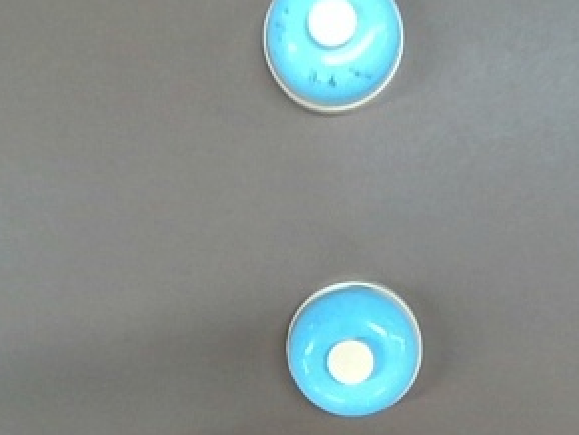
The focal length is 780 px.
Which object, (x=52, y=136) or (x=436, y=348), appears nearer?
(x=436, y=348)

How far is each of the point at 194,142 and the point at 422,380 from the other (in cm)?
15.7

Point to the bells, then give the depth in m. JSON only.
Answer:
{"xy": [334, 36], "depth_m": 0.326}

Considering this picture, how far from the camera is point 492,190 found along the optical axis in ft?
1.18

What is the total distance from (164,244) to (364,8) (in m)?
0.14

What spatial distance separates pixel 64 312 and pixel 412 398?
175 mm

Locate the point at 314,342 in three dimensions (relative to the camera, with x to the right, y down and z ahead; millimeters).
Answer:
(11, 55, 335)

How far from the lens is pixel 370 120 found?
1.203ft

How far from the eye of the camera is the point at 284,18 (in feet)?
1.10

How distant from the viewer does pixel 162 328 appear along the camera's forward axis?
0.38 meters

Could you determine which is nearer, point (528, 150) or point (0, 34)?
point (528, 150)

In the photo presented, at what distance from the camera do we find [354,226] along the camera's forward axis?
36.8 cm

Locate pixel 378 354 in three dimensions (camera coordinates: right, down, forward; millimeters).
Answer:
(38, 59, 329)

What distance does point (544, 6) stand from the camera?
353 mm

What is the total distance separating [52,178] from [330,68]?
0.15 meters

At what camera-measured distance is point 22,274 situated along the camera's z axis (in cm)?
39.1

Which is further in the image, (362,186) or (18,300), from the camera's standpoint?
(18,300)

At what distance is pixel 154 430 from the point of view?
1.257 ft
